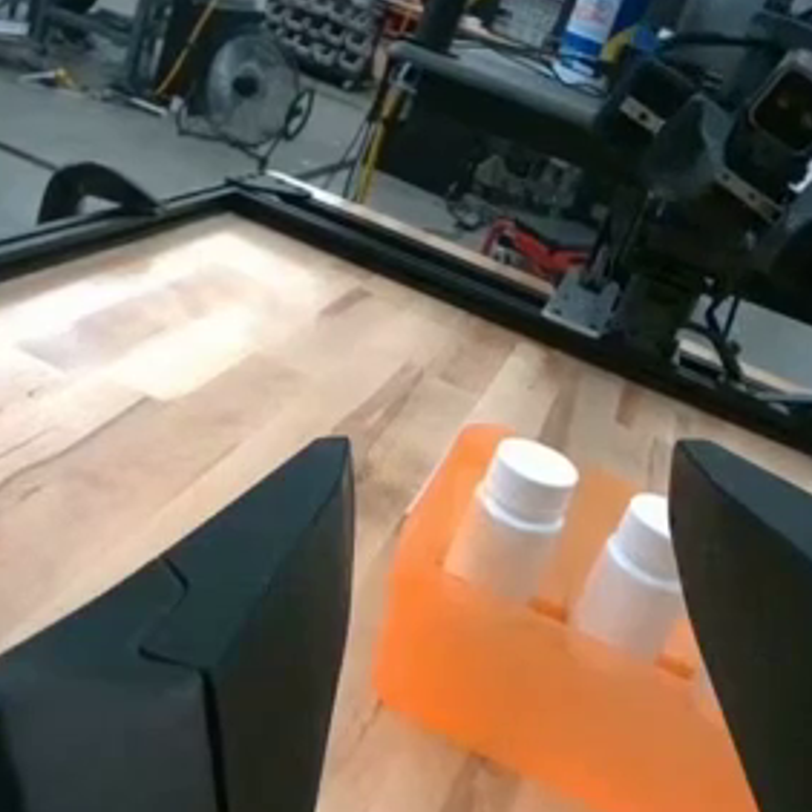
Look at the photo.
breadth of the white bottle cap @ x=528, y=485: 3.5 centimetres
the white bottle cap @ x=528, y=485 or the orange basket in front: the orange basket
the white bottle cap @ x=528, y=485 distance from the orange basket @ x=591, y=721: 10.3 centimetres
